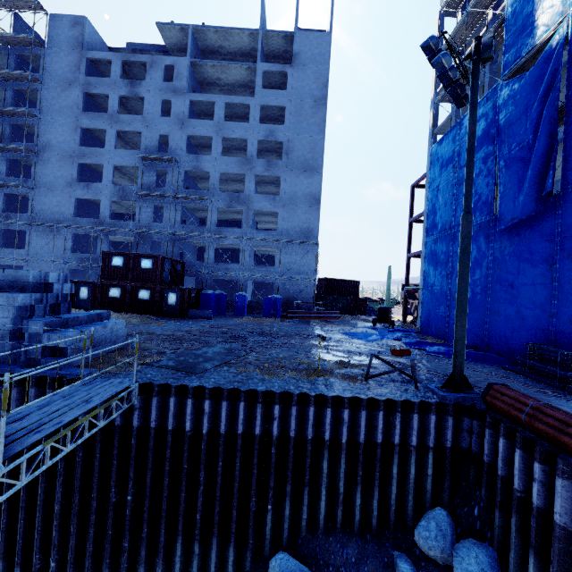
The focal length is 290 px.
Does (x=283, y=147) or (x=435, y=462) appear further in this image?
(x=283, y=147)

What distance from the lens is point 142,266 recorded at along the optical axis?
24.1 meters

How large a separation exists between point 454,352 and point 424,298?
53.1 feet

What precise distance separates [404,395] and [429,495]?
2.75 meters

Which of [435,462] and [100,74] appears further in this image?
[100,74]

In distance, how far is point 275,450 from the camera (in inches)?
322

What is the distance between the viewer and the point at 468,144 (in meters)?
9.16

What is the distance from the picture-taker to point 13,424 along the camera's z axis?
5461 millimetres

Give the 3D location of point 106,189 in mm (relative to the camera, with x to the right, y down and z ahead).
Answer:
(-20167, -10914, 32188)

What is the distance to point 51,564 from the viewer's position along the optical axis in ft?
26.7

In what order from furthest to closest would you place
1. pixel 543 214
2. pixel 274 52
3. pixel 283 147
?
pixel 274 52, pixel 283 147, pixel 543 214

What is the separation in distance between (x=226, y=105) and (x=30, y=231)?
26412mm

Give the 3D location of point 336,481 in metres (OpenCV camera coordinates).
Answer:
(1.46, 5.63, 8.25)

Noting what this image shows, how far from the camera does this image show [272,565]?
746 cm

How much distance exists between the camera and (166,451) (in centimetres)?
816

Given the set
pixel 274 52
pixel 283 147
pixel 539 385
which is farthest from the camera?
pixel 274 52

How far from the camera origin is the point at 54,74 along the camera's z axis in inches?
1273

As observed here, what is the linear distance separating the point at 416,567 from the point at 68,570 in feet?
31.5

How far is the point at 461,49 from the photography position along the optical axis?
23.8m

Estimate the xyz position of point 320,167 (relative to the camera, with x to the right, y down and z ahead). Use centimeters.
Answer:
(389, -1338, 3231)

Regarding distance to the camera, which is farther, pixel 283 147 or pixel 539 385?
pixel 283 147

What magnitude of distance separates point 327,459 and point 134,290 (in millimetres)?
21614

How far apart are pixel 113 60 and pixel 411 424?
44677 millimetres
